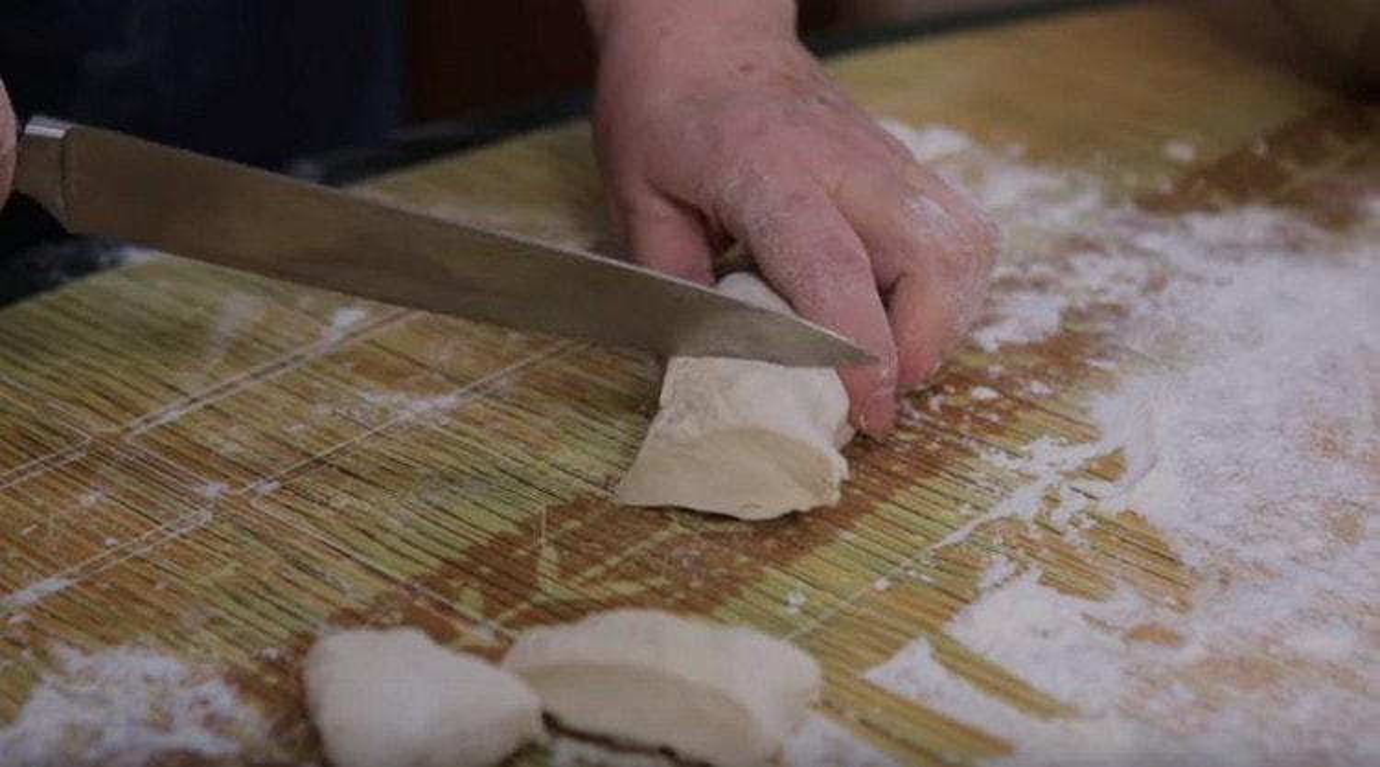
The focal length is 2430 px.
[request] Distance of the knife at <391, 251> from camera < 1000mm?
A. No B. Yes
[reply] B
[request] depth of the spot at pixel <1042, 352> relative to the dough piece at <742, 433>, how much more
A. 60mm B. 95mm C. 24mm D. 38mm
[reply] B
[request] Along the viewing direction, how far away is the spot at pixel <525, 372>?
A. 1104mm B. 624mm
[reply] B
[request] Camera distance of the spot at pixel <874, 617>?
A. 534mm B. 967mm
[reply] A
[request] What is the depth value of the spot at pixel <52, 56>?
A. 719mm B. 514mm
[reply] A
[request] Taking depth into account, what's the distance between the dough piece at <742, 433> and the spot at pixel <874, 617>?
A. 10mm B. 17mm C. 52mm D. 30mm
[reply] C
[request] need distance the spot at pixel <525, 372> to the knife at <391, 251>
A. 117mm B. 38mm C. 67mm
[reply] C
